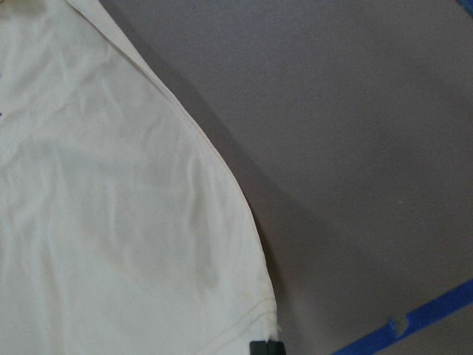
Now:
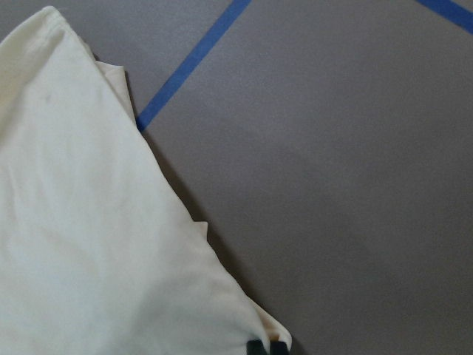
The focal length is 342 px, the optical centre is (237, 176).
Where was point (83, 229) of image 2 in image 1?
out of view
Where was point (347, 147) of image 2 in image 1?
out of view
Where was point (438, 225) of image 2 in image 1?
out of view
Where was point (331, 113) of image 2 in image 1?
out of view
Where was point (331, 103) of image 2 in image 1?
out of view
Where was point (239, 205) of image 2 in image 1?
out of view
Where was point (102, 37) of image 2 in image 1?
out of view
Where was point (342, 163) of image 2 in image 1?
out of view
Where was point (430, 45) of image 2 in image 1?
out of view
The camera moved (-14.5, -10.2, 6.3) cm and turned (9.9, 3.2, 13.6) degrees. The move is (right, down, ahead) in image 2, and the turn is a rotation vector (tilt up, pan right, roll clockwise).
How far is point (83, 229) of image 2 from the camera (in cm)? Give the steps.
Same point in image 1: out of view, so can't triangulate
Depth by eye ≈ 20.5 cm
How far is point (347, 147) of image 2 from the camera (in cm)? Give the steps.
Same point in image 1: out of view, so can't triangulate
Depth by eye ≈ 18.9 cm
